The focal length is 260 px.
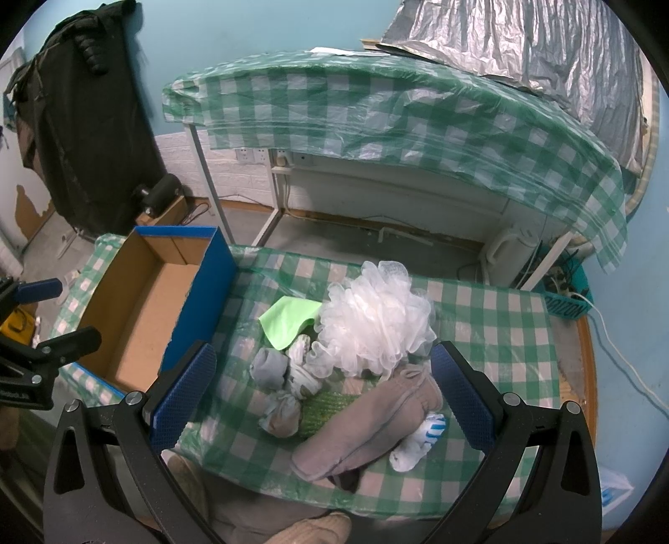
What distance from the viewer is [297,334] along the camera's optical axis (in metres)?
0.360

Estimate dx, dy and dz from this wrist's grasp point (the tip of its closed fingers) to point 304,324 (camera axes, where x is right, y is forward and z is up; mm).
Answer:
(-31, 241, -42)

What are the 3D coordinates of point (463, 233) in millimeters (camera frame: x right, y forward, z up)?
(565, 937, 151)

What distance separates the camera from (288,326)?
39.0 centimetres

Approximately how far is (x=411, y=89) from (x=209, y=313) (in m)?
0.473

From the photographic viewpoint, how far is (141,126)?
0.843 metres

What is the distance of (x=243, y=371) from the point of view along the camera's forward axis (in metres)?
0.348

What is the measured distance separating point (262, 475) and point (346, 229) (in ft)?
3.089

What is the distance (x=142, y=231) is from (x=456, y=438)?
67.7 cm

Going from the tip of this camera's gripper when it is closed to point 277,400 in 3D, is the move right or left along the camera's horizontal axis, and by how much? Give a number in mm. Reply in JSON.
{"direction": "left", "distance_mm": 63}

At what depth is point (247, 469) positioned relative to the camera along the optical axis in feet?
0.856

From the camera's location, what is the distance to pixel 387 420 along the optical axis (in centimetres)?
26.3

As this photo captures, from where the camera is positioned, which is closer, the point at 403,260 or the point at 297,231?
the point at 403,260

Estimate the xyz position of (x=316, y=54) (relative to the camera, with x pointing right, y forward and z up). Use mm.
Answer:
(-16, 385, 435)

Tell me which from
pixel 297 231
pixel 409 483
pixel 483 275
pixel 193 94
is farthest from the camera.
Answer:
pixel 297 231

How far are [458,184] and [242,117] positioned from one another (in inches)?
28.04

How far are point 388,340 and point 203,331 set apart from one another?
0.276m

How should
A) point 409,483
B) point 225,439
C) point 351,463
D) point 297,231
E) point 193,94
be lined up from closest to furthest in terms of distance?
point 351,463
point 409,483
point 225,439
point 193,94
point 297,231

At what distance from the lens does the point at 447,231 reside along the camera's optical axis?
0.958 metres

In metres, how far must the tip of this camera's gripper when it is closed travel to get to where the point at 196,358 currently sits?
0.065

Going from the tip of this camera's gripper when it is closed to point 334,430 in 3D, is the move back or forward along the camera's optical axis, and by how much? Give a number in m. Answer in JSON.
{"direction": "forward", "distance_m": 0.141}

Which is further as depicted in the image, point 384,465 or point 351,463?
point 384,465

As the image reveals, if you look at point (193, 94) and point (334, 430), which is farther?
point (193, 94)

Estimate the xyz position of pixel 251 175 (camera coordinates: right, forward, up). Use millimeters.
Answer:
(-313, 1025, 410)

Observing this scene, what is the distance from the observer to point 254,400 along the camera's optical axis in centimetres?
32.9

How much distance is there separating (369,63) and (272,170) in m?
0.685

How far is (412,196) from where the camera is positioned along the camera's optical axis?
34.80 inches
